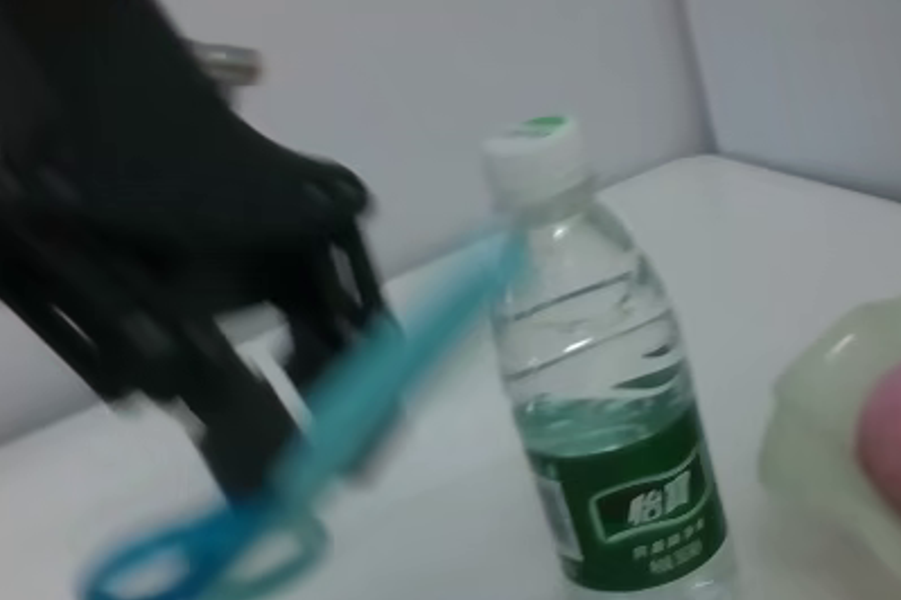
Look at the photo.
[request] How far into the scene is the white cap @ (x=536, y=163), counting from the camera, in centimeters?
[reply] 39.4 cm
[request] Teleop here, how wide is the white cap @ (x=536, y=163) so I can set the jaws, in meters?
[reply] 0.028 m
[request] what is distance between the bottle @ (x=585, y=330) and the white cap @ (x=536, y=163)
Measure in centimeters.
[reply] 5.3 cm
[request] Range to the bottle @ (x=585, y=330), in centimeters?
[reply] 41.2 cm
